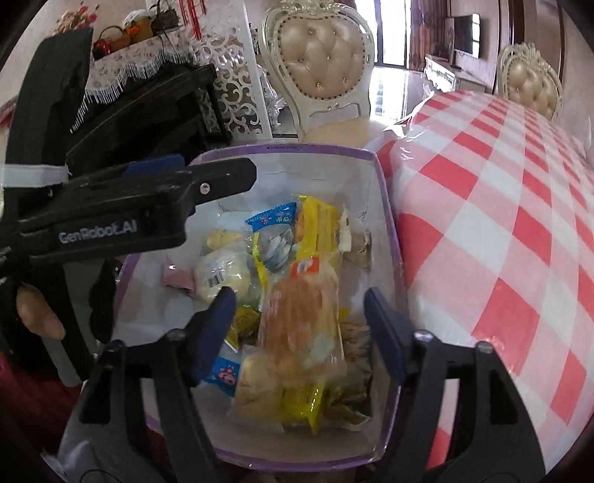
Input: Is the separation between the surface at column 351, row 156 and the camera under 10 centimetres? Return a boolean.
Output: False
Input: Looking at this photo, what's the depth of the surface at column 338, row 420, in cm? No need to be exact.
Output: About 15 centimetres
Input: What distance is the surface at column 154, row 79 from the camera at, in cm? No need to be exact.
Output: About 109 centimetres
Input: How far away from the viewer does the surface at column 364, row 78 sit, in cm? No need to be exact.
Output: About 83 centimetres
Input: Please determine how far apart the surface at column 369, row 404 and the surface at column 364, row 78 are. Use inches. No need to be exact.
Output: About 43 inches
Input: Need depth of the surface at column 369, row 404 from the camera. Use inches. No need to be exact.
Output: About 6 inches
